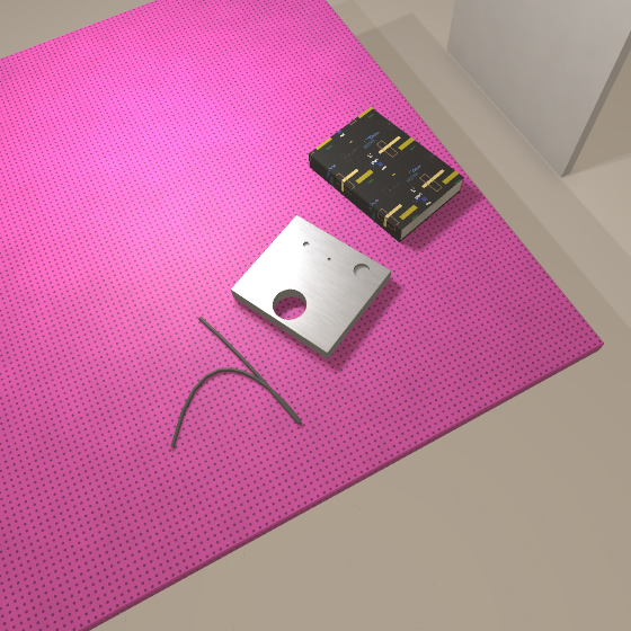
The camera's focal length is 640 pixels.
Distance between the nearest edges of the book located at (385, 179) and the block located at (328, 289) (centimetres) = 6.4
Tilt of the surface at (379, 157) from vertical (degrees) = 90
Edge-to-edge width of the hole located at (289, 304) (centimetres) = 5.2
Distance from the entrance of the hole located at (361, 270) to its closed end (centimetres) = 0.6
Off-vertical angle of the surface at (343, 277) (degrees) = 90
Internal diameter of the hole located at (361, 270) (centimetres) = 2.5
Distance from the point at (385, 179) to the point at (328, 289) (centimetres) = 21.9
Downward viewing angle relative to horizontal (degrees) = 64
